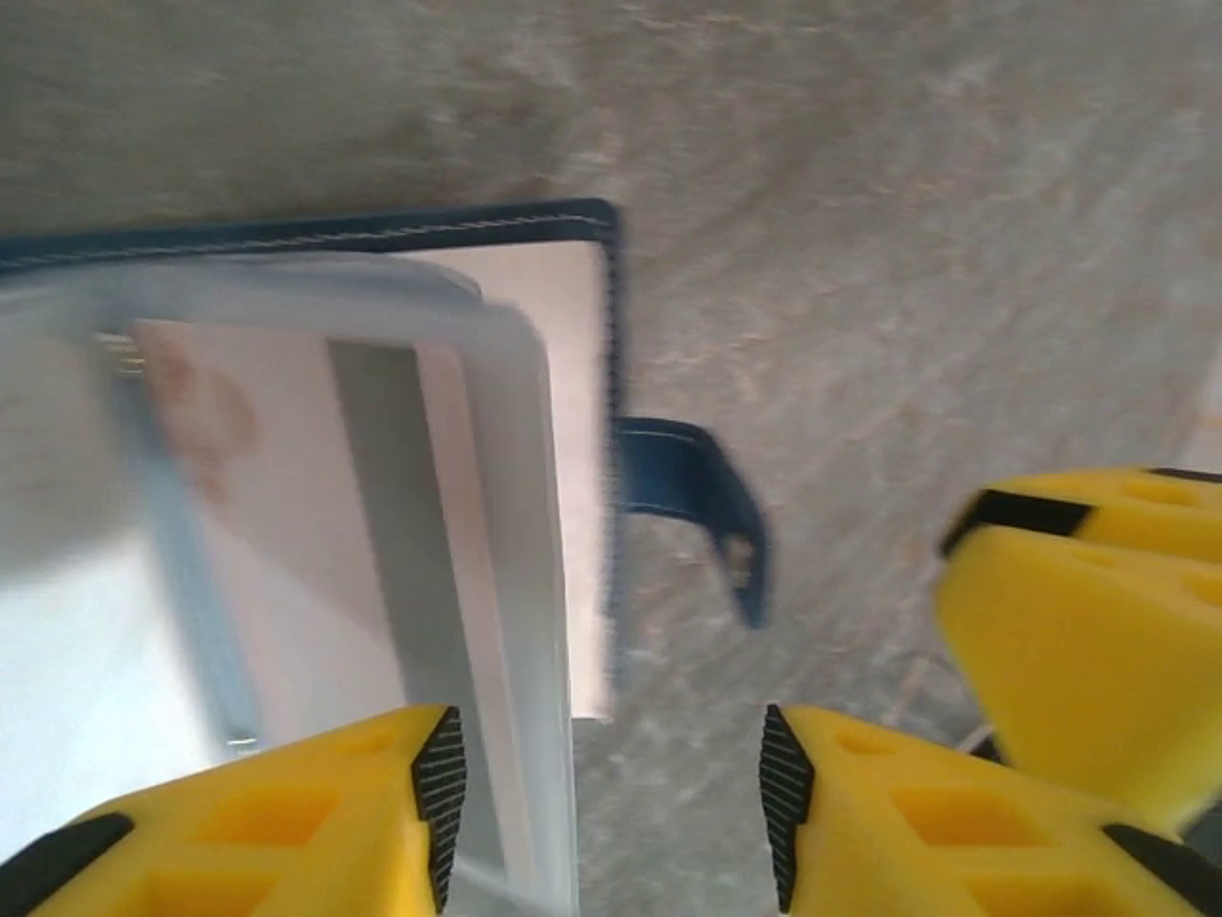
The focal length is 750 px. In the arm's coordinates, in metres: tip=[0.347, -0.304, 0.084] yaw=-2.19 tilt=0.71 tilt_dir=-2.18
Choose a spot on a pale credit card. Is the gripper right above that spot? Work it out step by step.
Pale credit card: at (270, 518)
Spot straight below the gripper: (390, 541)
Offset right in the picture ≈ -0.019 m
Offset up in the picture ≈ 0.011 m
Picture right, in the arm's axes = (cos(yaw), sin(yaw)) = (cos(-2.19), sin(-2.19)) = (-0.580, -0.814)
Picture up, in the arm's axes = (-sin(yaw), cos(yaw)) = (0.814, -0.580)
Move = offset right × picture right + offset up × picture up = -0.019 × (-0.580, -0.814) + 0.011 × (0.814, -0.580) = (0.020, 0.009) m
New position = tip + move = (0.347, -0.304) + (0.020, 0.009) = (0.367, -0.295) m
Distance to move = √(0.020² + 0.009²) = 0.022 m
Lined up (within 0.02 m)? 0.022 ≥ 0.02, so no
